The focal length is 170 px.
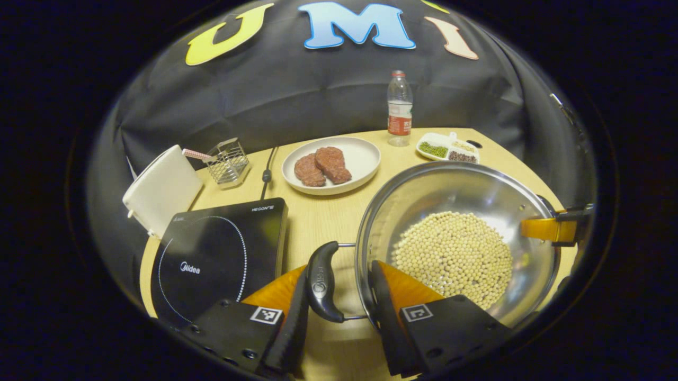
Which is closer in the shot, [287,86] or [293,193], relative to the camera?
[293,193]

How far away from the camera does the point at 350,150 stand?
15.07 inches

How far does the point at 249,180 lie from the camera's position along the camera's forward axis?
1.235 ft

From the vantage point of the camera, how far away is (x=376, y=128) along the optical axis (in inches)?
20.56

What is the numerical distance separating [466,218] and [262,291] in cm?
26.9

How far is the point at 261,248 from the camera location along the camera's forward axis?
16.0 cm

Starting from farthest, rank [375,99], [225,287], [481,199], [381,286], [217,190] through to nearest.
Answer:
[375,99] > [217,190] > [481,199] > [225,287] > [381,286]

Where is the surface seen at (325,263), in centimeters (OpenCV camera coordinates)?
(-1.0, 6.4, 12.2)

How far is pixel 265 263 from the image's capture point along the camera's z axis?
0.14 metres

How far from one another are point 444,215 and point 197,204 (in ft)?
1.76

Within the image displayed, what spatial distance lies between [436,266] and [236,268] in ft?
0.75

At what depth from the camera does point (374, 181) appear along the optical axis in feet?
1.01

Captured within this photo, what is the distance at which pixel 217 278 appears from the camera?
5.05 inches

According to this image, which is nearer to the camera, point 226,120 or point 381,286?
point 381,286

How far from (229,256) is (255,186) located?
9.15 inches

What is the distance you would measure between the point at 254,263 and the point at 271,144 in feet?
1.51

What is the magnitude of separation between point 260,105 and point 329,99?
0.685ft

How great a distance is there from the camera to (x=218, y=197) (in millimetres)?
341

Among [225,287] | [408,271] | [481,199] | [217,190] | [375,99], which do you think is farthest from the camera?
[375,99]

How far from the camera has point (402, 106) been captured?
1.029 ft

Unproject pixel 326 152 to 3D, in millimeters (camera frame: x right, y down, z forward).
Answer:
(-26, -99, 358)

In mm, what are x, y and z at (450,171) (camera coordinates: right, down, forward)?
(151, -31, 190)

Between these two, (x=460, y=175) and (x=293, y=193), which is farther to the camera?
(x=293, y=193)
